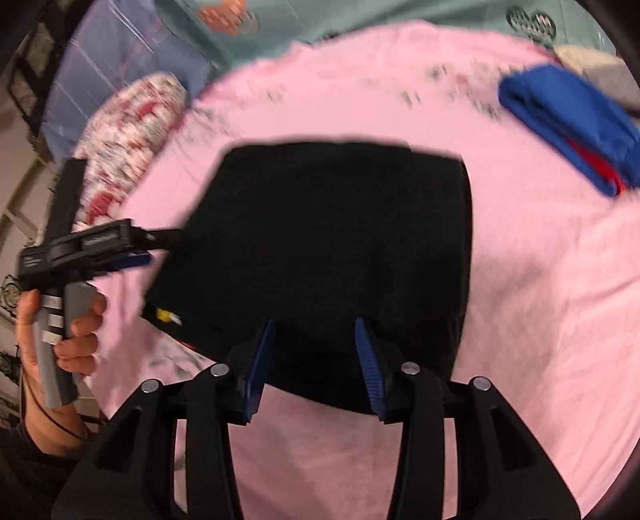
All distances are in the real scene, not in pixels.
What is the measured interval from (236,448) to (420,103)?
39.4cm

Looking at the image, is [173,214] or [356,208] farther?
[173,214]

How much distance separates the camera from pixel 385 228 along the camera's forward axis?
0.492 ft

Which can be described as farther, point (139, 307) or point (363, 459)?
point (139, 307)

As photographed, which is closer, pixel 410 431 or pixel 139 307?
pixel 410 431

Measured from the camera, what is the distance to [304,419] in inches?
5.07

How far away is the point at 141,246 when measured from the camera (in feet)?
0.517

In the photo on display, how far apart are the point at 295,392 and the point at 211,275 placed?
107 mm

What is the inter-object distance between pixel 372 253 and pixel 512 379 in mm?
121

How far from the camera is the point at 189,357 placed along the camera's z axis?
0.586 feet

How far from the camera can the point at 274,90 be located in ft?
1.194

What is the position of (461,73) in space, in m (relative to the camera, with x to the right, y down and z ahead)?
(0.217, -0.282, 0.242)

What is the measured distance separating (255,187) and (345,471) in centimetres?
23.0

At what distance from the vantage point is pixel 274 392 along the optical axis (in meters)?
0.144

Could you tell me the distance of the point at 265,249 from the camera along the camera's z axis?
0.173 metres

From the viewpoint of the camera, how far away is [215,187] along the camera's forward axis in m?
0.239

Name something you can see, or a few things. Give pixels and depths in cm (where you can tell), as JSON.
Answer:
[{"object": "pink bedsheet", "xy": [540, 280]}, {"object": "black fabric pants", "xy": [320, 248], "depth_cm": 15.8}]

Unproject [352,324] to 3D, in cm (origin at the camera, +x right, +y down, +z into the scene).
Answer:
(1.9, 3.5, 13.0)
